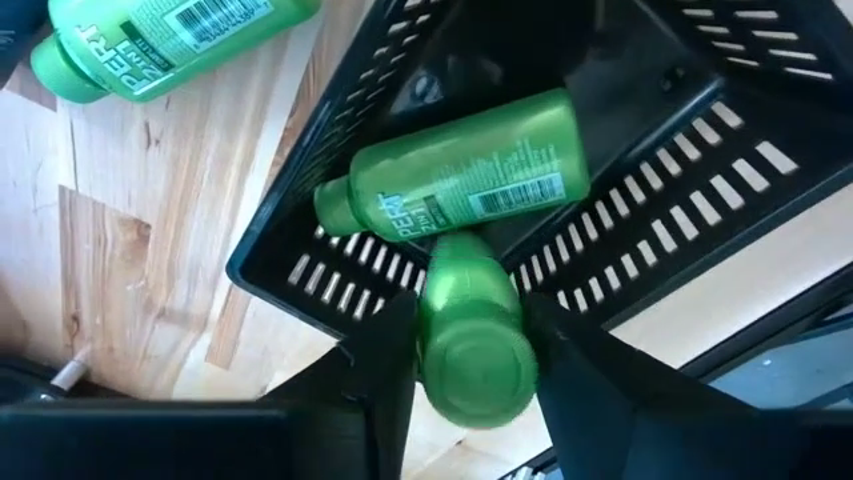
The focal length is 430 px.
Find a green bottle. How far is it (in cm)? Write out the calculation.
Position in the image: (487, 167)
Edges: (317, 216), (580, 140)
Size in pixels = √((580 − 317)² + (216 − 140)²) = 274 px
True size ≈ 9.2 cm
Depth = focal length × true size / size in pixels = 430 × 9.2 / 274 = 14.4 cm
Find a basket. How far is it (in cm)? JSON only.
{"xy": [709, 82], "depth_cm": 13.8}
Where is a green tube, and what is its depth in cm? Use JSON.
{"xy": [477, 359], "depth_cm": 8.3}
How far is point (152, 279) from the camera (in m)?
0.232
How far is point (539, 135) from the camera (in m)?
0.133
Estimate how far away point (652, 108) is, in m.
0.148
